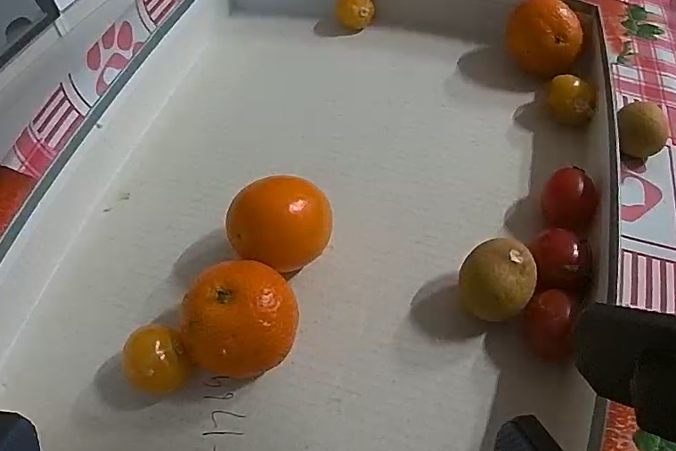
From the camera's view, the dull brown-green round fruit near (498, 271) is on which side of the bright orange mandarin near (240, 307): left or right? right
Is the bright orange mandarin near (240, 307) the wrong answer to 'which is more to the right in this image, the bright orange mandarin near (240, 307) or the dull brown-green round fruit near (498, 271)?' yes
